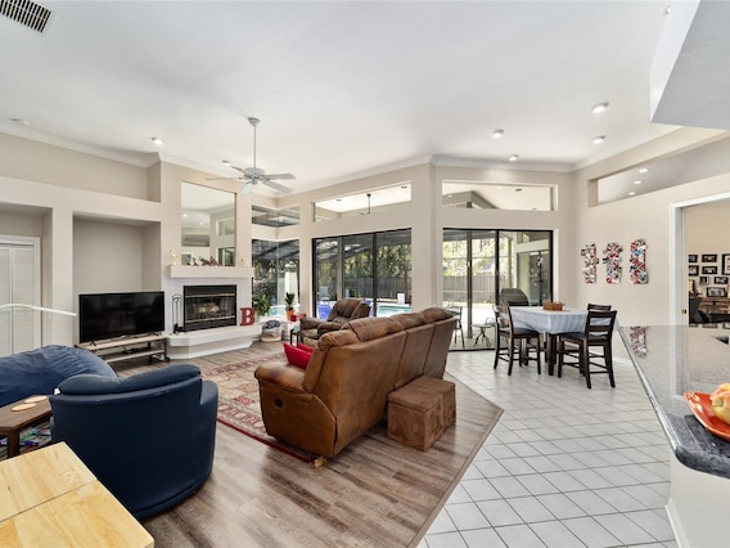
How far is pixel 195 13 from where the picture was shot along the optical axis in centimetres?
240

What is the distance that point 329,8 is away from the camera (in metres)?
2.39

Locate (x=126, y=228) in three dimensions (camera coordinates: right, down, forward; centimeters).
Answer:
(-427, -81, 550)

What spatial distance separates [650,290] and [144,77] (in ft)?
23.0

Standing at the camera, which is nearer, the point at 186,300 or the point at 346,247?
the point at 186,300

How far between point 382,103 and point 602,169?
4.13 metres

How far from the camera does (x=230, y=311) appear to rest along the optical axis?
6.28 meters

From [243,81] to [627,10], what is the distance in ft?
11.0

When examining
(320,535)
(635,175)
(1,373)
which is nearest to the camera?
(320,535)

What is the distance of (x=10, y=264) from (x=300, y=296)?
475cm

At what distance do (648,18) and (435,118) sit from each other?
2.08 meters

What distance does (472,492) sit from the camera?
6.93 feet

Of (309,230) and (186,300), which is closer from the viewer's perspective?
(186,300)

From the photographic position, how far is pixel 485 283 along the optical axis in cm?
596

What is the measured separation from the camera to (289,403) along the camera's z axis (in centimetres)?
247

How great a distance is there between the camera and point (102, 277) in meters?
5.18

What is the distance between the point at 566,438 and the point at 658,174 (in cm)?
444

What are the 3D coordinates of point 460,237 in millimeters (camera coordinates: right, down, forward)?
(1749, -672, 5946)

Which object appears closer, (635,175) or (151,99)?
(151,99)

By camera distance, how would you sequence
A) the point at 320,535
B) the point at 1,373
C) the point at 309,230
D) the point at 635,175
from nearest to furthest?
the point at 320,535 < the point at 1,373 < the point at 635,175 < the point at 309,230

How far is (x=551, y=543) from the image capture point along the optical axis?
1.71 metres

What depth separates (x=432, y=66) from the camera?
310 cm

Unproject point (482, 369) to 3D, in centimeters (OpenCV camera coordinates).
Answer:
(176, 145, 487)
